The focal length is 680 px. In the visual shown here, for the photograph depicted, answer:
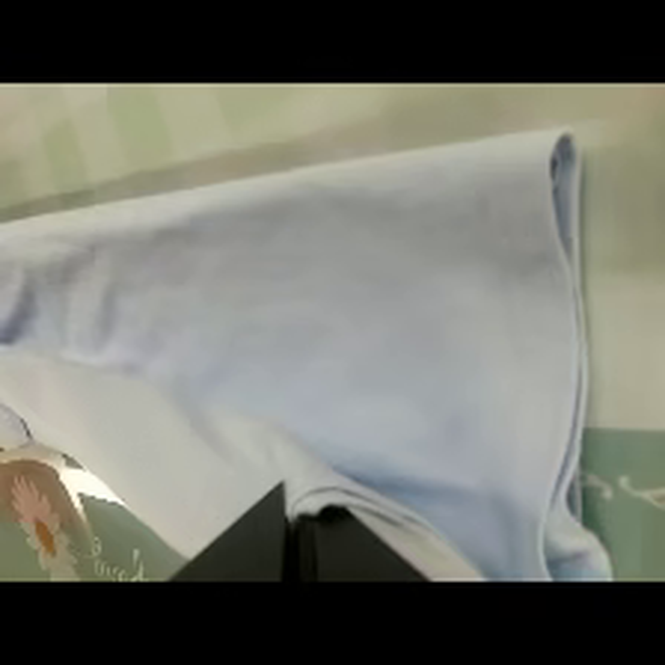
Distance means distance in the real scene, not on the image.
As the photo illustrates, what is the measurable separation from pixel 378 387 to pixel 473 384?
0.038m

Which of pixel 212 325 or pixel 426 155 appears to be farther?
pixel 212 325

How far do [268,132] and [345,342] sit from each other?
86mm

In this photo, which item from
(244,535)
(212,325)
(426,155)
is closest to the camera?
(244,535)

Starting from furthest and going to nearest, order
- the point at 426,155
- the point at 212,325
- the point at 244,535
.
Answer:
the point at 212,325 → the point at 426,155 → the point at 244,535

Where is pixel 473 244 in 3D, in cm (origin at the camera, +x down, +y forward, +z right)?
(-3.9, 21.1, 5.7)

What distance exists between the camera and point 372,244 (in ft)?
0.774

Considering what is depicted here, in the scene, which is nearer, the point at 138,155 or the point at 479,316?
the point at 479,316

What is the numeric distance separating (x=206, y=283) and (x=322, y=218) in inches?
2.91

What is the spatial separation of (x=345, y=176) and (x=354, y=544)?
13.6 centimetres

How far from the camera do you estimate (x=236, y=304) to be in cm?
29.1

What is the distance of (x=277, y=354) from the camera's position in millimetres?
283

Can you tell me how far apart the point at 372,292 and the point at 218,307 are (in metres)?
0.082

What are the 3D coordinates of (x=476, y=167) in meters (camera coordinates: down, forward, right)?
(-0.059, 0.200, 0.055)

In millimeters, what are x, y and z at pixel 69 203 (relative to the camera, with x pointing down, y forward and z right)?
(-95, 390, -125)

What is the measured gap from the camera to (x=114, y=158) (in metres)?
0.342

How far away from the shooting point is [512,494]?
224mm

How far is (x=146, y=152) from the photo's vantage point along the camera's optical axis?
0.321 m

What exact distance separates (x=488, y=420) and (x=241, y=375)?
0.115 m

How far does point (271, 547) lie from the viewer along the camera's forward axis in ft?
0.484

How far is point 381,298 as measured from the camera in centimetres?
24.1

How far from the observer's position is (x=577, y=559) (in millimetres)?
218

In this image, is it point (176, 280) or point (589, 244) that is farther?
point (176, 280)
